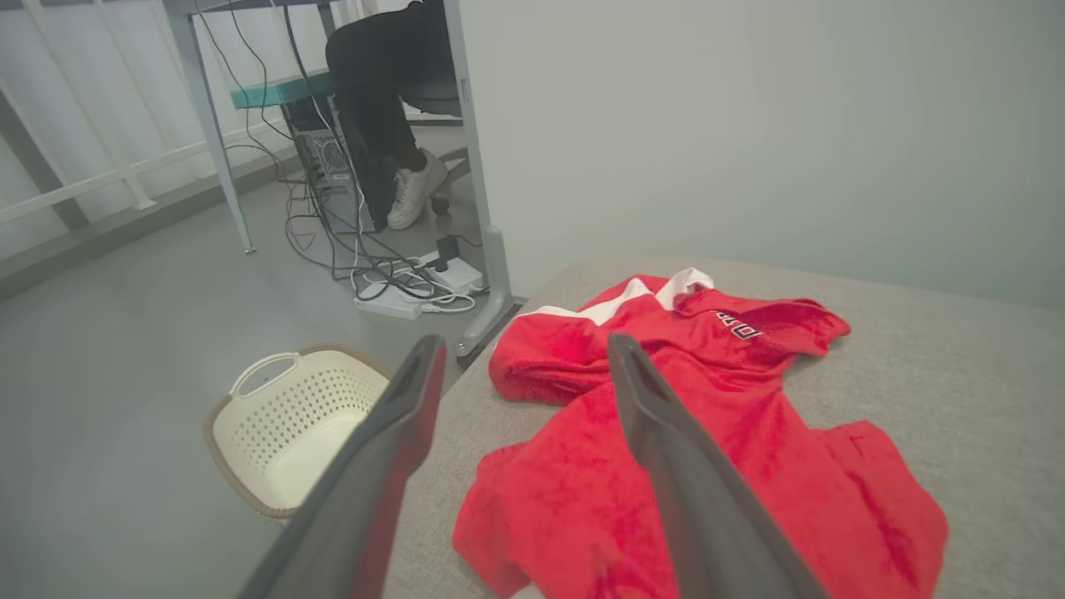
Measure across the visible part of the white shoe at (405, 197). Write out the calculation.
Real size ≈ 29.1 cm
Edges: (388, 221), (435, 156)
Size in the image = √((435 − 388)² + (221 − 156)²) = 80 px
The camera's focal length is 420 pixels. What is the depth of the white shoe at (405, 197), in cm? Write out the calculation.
Distance = focal length × real size ÷ size in the image = 420 × 29.1 ÷ 80 = 152.8 cm
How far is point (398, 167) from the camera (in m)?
1.416
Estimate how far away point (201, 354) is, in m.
1.084
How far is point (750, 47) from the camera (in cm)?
51.0
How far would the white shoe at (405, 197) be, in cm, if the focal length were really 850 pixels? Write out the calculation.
Distance = focal length × real size ÷ size in the image = 850 × 29.1 ÷ 80 = 309.2 cm
